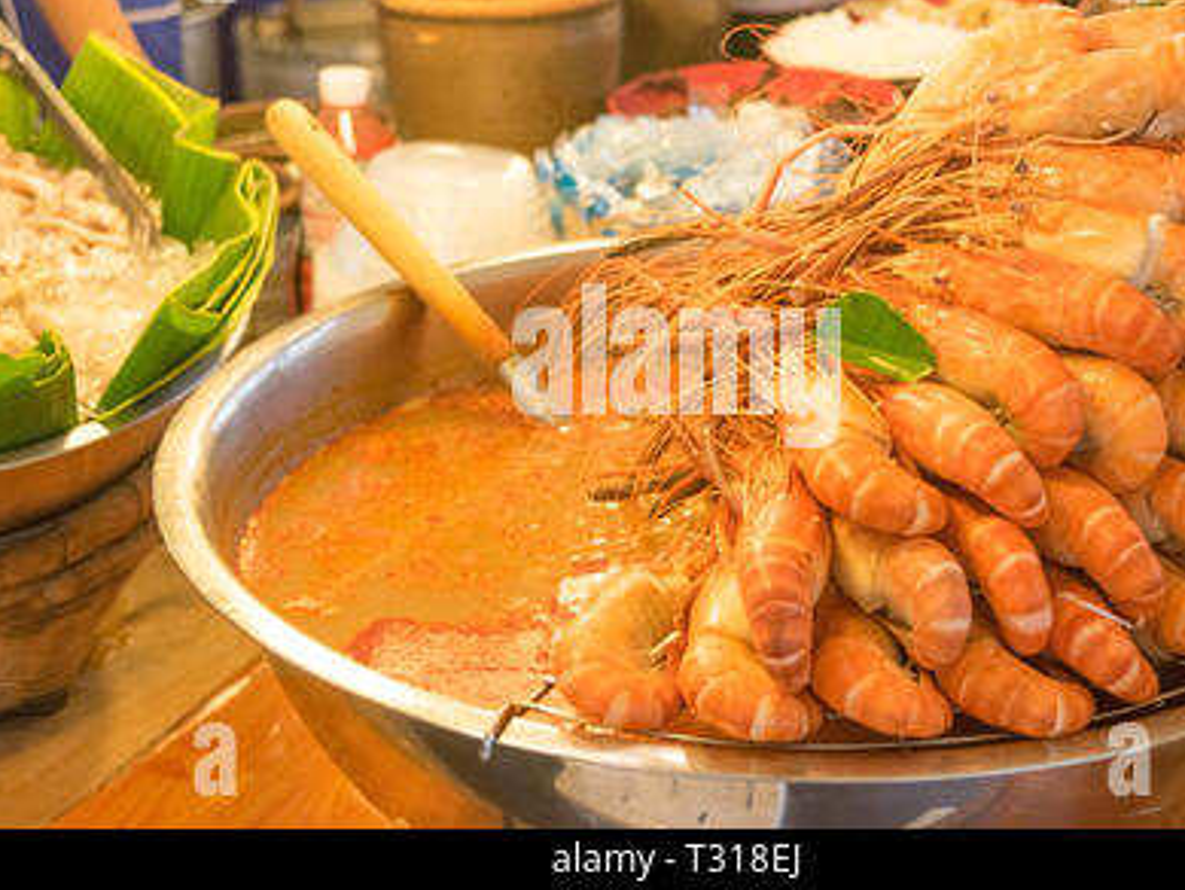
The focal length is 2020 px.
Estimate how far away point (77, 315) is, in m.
1.160
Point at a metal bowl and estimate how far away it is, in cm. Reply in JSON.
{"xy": [613, 766], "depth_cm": 76.7}
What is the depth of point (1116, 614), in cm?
83.6
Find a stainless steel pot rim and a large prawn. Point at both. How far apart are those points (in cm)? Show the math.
Stainless steel pot rim: at (549, 736), depth: about 77.2 cm
Large prawn: at (1046, 300), depth: about 84.5 cm
Difference across the image: about 26.5 cm
Depth difference = 84.5 - 77.2 = 7.3 cm
Distance = sqrt(difference across the image^2 + depth difference^2) = sqrt(26.5^2 + 7.3^2) = 27.5 cm
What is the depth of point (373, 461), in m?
1.076
